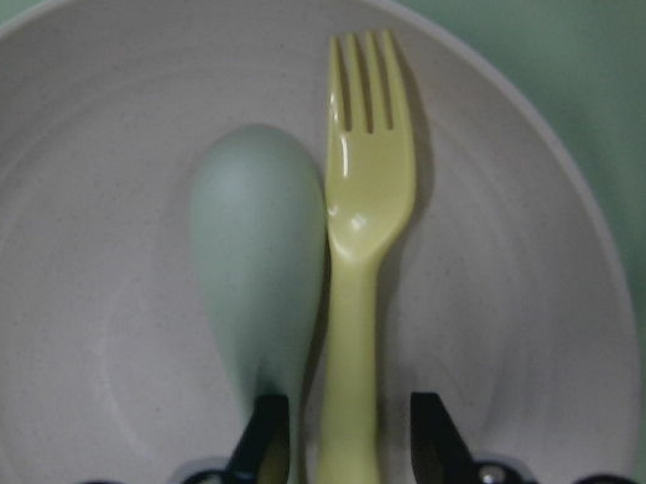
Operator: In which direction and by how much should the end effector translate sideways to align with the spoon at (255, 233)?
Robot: 24 mm to the left
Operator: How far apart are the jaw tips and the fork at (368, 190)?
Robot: Roughly 67 mm
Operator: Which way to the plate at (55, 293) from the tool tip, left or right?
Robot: Left
